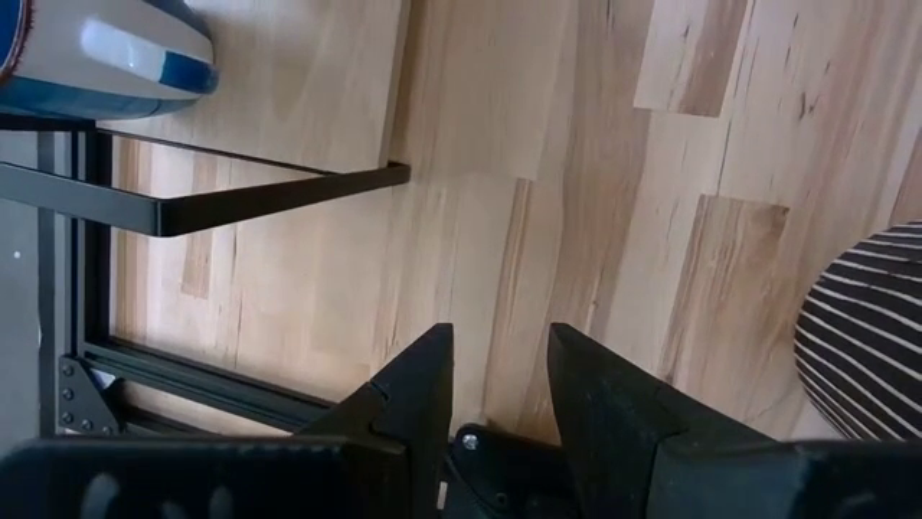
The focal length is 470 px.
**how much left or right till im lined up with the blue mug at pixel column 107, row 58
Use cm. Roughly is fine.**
16 centimeters left

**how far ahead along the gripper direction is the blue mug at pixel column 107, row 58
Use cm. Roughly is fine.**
11 centimeters

